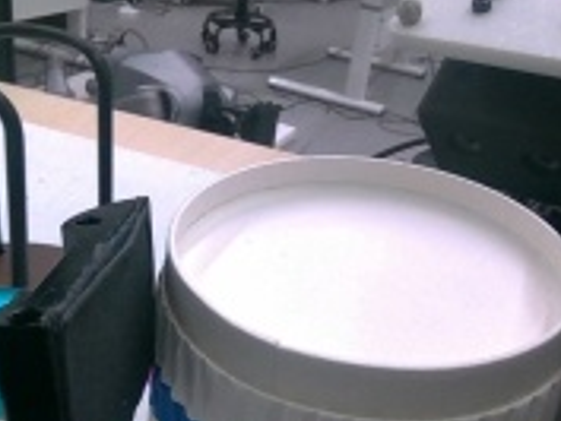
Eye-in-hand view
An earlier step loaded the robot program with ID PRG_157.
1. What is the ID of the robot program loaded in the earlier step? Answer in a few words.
PRG_157
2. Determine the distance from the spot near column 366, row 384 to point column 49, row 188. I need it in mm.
~415 mm
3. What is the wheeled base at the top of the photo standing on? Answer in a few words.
The grey floor
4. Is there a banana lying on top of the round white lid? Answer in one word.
No
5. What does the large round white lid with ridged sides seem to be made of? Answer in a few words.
Plastic
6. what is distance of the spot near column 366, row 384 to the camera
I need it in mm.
~76 mm
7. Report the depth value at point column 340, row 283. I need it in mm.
~93 mm
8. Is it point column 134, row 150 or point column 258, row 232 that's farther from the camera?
Point column 134, row 150
